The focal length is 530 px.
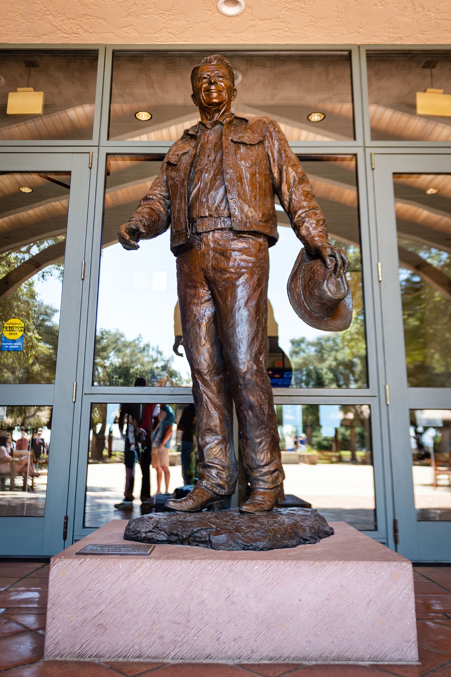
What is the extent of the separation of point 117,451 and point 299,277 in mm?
1911

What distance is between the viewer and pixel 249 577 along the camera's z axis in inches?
72.1

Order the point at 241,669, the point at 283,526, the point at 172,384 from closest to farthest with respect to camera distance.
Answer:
the point at 241,669 → the point at 283,526 → the point at 172,384

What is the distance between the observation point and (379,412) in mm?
3592

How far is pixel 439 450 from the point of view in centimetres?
371

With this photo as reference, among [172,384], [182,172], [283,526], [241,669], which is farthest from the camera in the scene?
[172,384]

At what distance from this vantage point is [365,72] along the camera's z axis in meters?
4.14

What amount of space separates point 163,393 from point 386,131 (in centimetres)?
260

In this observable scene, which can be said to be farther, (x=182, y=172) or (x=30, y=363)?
(x=30, y=363)

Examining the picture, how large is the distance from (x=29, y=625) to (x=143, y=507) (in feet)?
4.92

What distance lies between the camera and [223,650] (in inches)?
70.0

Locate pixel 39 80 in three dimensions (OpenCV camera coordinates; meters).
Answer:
(-1.49, -2.07, 4.24)

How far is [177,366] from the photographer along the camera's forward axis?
12.3 feet

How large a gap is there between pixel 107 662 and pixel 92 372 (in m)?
2.12

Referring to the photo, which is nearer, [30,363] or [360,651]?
[360,651]

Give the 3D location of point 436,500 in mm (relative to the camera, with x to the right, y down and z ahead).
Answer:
(1417, 1087, 3543)

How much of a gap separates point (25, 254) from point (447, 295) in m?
3.22

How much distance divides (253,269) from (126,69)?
8.75ft

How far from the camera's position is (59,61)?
4242 millimetres

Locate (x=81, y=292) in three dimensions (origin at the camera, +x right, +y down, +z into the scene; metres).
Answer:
(-1.02, -0.32, 3.73)

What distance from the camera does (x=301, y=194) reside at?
2.57 meters

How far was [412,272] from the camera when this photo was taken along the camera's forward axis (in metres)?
3.94

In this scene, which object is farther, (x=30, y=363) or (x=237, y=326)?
(x=30, y=363)
